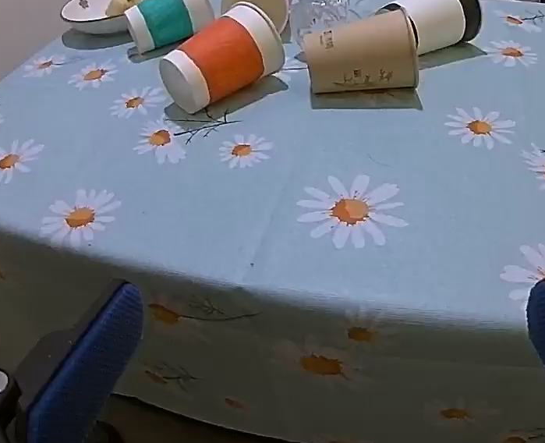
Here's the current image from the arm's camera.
Operator: Does the surface at x=475, y=295 or the surface at x=74, y=293 sit farther from the camera?
Options: the surface at x=74, y=293 | the surface at x=475, y=295
Robot: the surface at x=74, y=293
Operator: Which one is less deep in the scene, the surface at x=4, y=19 or the surface at x=105, y=314?
Options: the surface at x=4, y=19 | the surface at x=105, y=314
Robot: the surface at x=105, y=314
Operator: Are the camera and the surface at x=153, y=383 separated by more than 24 centimeters?
Options: No | Yes
Robot: Yes
Operator: Range to the surface at x=43, y=246?
Options: 47.8 centimeters | 20.0 centimeters | 30.9 centimeters | 73.9 centimeters
Robot: 30.9 centimeters
Operator: I'm wondering how far the surface at x=74, y=293 is from the surface at x=4, y=19.
Options: 39.6 centimeters | 12.2 centimeters | 71.4 centimeters | 22.0 centimeters
Robot: 71.4 centimeters
Operator: What's the as-the-crow-flies distance from the surface at x=43, y=246 to the surface at x=105, y=314?
Options: 24.5 centimeters | 7.4 centimeters | 11.1 centimeters | 16.4 centimeters
Robot: 24.5 centimeters
Operator: Checking: how far is the surface at x=182, y=179 from my camera right now?
Options: 95.7 centimeters | 56.8 centimeters | 33.7 centimeters
Robot: 33.7 centimeters
